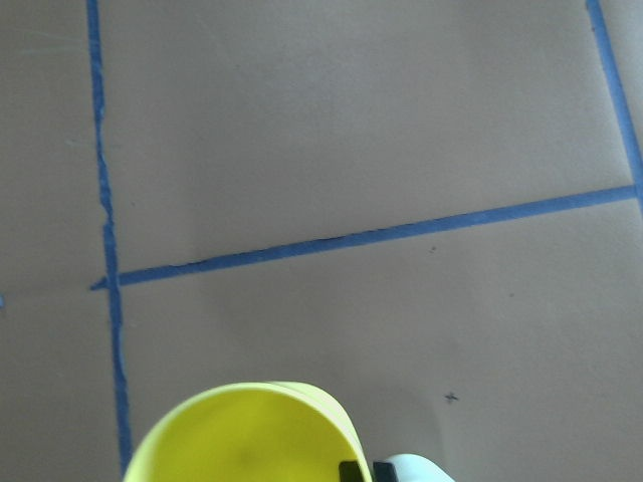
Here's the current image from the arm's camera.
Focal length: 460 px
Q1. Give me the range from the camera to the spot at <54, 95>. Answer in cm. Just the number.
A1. 38.1

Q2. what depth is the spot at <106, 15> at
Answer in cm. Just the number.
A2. 38.8

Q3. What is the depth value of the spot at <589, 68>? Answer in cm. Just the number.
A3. 35.6

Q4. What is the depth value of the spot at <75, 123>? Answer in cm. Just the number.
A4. 37.6

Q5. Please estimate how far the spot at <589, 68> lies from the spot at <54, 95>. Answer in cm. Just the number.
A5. 42.6

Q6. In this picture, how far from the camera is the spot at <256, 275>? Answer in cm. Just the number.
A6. 34.9

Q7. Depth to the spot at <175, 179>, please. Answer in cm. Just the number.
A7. 36.4

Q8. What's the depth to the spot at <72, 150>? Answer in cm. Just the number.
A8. 37.3

